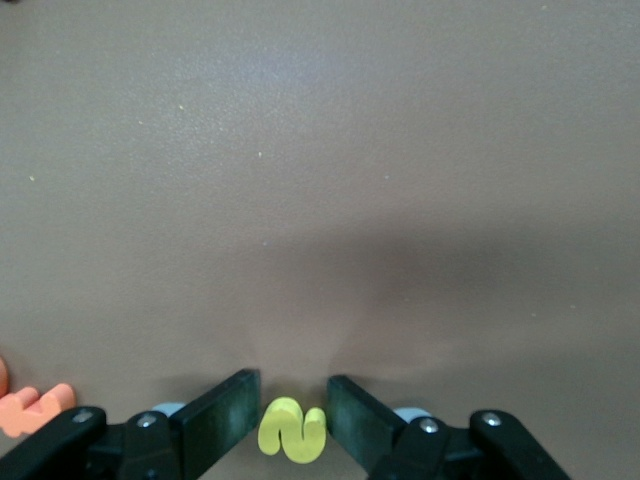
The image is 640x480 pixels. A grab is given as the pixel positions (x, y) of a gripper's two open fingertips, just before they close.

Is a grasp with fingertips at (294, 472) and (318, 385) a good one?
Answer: Yes

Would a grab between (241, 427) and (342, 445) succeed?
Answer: Yes

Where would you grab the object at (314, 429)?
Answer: [[236, 411], [352, 441]]

